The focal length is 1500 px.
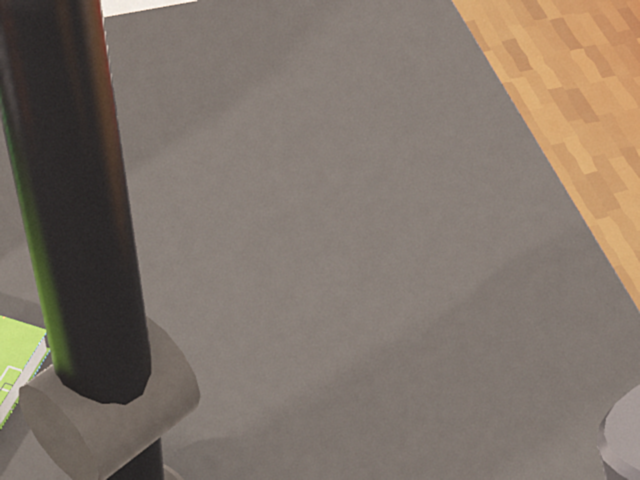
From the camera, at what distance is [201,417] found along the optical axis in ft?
2.69

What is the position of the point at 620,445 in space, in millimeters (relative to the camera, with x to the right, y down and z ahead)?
(66, 45, 332)

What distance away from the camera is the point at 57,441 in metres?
0.66

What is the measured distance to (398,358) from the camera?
2.800 feet

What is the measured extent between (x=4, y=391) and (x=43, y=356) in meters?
0.04

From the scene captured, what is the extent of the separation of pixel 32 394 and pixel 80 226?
0.378 ft

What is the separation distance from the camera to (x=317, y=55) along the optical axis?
3.383ft

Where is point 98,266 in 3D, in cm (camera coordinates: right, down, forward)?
(-8.6, 1.0, 58.3)

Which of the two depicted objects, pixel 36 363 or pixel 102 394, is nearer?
pixel 102 394

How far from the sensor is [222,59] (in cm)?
102.5

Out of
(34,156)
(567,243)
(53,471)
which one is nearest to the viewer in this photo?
(34,156)

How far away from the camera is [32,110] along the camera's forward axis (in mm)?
525

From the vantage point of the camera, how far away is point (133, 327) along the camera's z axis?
619 mm

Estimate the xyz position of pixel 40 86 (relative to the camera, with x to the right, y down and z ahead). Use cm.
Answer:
(-9.6, -5.3, 51.6)

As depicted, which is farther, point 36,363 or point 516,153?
point 516,153

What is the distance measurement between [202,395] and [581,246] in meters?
0.25

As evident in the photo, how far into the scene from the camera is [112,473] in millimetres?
656

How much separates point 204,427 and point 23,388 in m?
0.18

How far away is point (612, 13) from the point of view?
2.34m

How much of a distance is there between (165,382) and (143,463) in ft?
0.16

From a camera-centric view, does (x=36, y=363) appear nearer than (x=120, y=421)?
No

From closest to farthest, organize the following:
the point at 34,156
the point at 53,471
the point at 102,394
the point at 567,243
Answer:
the point at 34,156
the point at 102,394
the point at 53,471
the point at 567,243

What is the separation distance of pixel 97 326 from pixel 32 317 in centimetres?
27.2
